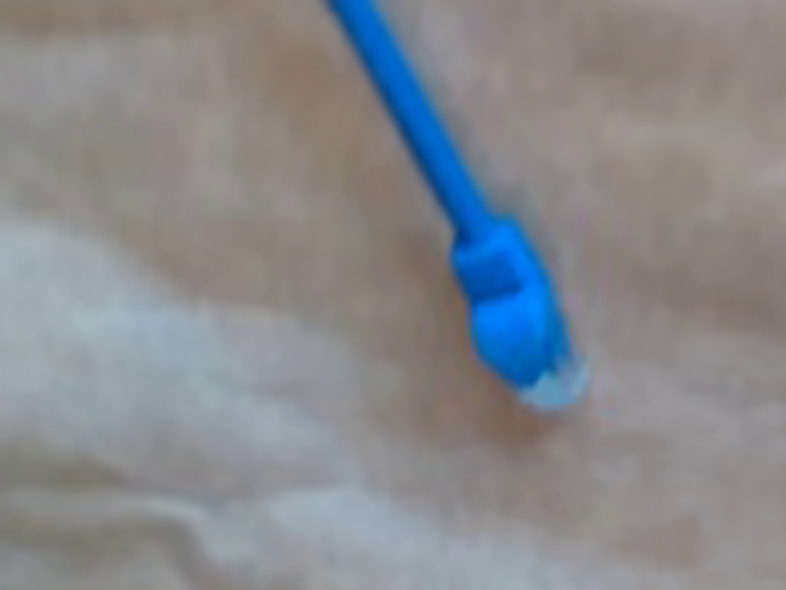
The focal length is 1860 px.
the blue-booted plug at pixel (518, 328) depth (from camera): 12 in
